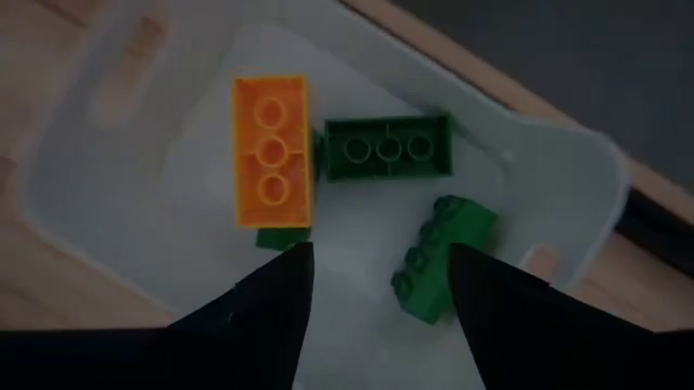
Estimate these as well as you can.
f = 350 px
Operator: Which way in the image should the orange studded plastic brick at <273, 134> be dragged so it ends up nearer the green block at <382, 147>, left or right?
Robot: right
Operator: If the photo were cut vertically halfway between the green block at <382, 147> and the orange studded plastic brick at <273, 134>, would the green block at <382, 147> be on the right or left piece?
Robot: right
